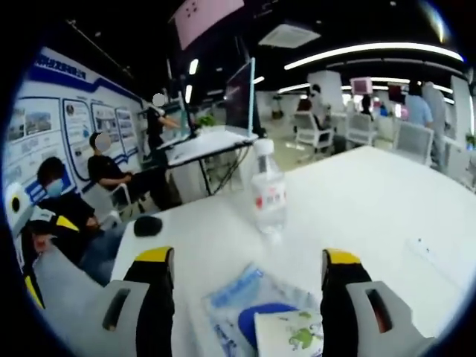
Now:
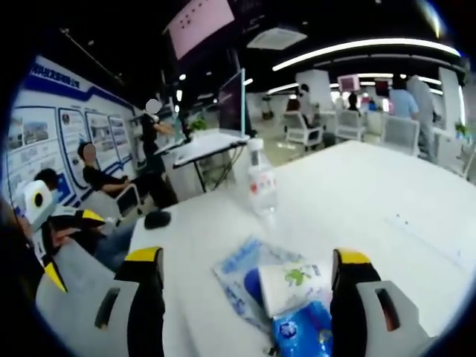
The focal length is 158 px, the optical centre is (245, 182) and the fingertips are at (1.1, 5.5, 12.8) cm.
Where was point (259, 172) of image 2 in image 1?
[267, 183]
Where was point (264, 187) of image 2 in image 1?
[271, 203]
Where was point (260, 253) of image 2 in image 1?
[261, 286]
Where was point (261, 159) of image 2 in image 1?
[270, 165]
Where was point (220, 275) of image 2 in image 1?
[209, 309]
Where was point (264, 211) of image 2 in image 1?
[269, 228]
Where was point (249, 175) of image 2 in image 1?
[254, 186]
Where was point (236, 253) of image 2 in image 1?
[231, 285]
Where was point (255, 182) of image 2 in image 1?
[261, 195]
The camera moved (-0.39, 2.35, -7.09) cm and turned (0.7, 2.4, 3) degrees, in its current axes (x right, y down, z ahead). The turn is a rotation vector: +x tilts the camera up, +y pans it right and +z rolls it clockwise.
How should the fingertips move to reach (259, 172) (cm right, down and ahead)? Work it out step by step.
In image 1: (267, 183)
Lens distortion: small
Without the rotation = (267, 183) rotated by (-0.7, -2.4, -3) degrees = (260, 184)
Shift in y = 184 - 172 = 12 px
Pixels from centre = 184 - 182 = 2 px
Depth = (focal length · move down - pixels from centre · move ahead) / shift = (158 · 2.35 - 2 · (-7.09)) / 12 = (371.3 - (-14.18)) / 12 = 385.48 / 12 = 32.1 cm
Right of the camera = (x - centre x) · depth / focal length = (259 - 245) · 32.1 / 158 = 2.8 cm
Down from the camera = (y - centre y) · depth / focal length = (172 - 182) · 32.1 / 158 = -2.0 cm
Offset = (right, down, depth) - fingertips = (2.8, -2.0, 32.1) - (1.1, 5.5, 12.8) = (1.7, -7.5, 19.3) cm
Would the fingertips close on that exact spot? no
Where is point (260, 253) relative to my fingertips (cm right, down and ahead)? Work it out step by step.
In image 1: (261, 286)
Lens distortion: too large to triangulate
Depth ≈ 25.9 cm
Right of the camera ≈ 2.6 cm
Down from the camera ≈ 12.6 cm
Offset = (right, down, depth) - fingertips = (2.6, 12.6, 25.9) - (1.1, 5.5, 12.8) = (1.5, 7.1, 13.1) cm
Would the fingertips close on that exact spot? no
